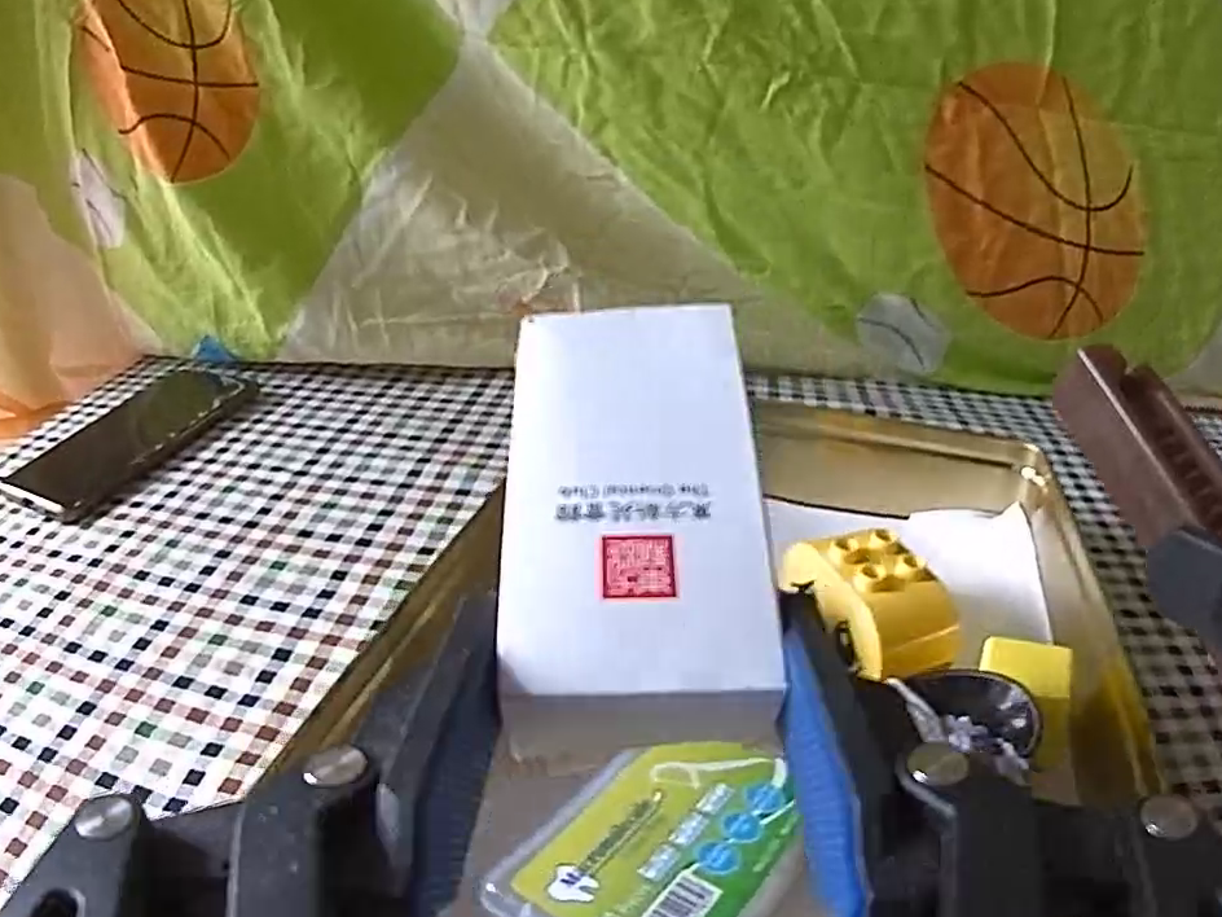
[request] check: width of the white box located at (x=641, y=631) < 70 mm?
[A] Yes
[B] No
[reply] [A] Yes
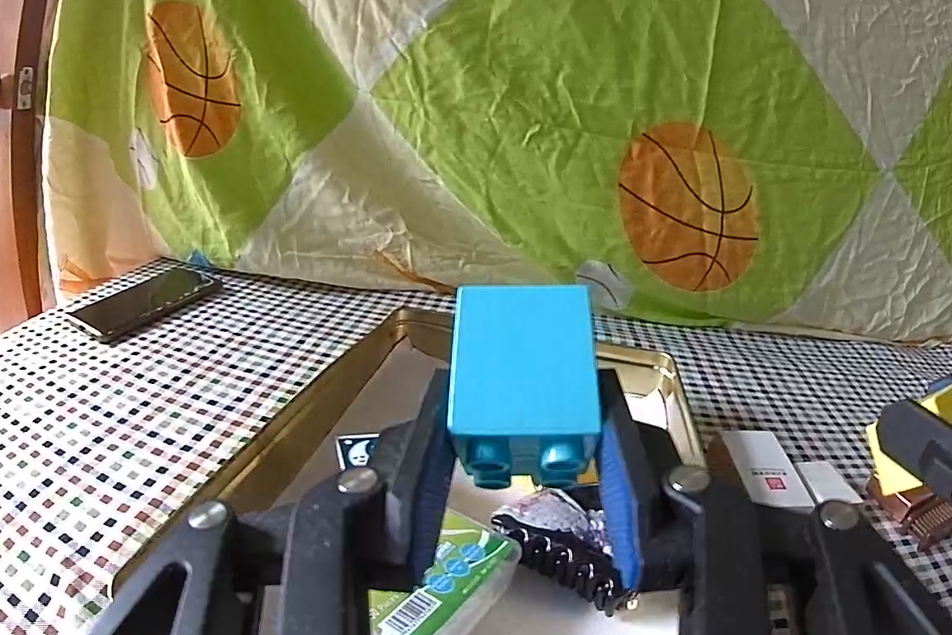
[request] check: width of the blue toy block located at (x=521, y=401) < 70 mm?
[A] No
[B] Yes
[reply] [B] Yes
